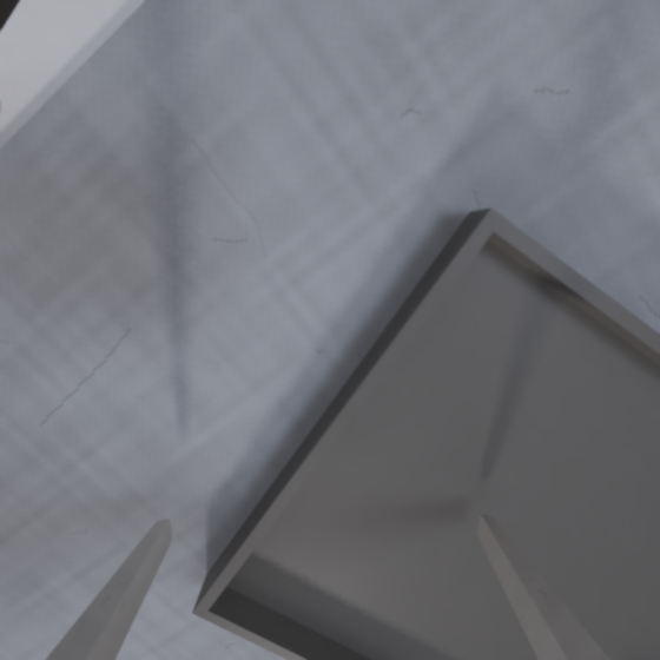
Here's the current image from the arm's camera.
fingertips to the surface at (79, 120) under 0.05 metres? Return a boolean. False
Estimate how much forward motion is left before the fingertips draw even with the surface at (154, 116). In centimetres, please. 1.0 centimetres or so.
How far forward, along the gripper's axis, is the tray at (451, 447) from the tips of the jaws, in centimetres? 0.5 centimetres along the approach axis.
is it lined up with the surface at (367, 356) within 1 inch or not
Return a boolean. False
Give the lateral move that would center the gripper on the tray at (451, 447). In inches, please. About 1.2 inches to the right.
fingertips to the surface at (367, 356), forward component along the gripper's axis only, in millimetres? Around 7 millimetres to go.
